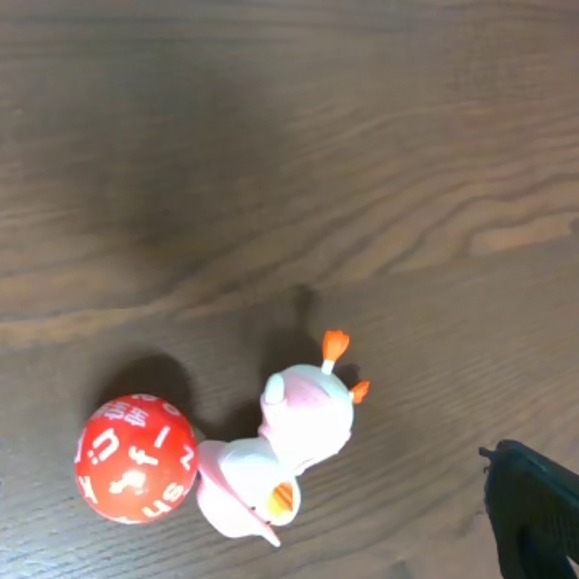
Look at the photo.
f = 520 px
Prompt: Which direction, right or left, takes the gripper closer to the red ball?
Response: left

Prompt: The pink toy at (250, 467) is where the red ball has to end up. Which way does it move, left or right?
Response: right

